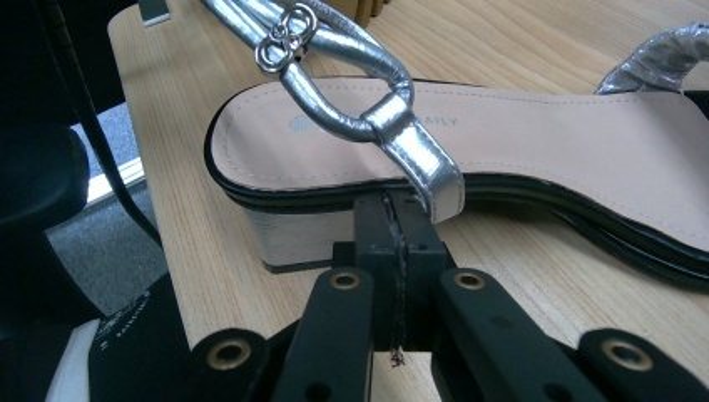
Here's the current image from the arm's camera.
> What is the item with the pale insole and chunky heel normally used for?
It is worn on the foot as a shoe.
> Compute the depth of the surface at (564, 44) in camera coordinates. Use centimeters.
20.0 centimetres.
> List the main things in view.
A sandal, a black gripper, a wooden desk and a dark cable.
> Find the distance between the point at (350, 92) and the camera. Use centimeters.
11.0 centimetres.
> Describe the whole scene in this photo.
A black gripper is reaching over a light wood-grain desk and holding a shiny silver strap. The strap belongs to a sandal with a pale pinkish insole, dark edging and a chunky heel. Dark objects and a patch of grey floor can be seen on the left, beyond the desk's edge.
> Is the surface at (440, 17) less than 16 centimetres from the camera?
No.
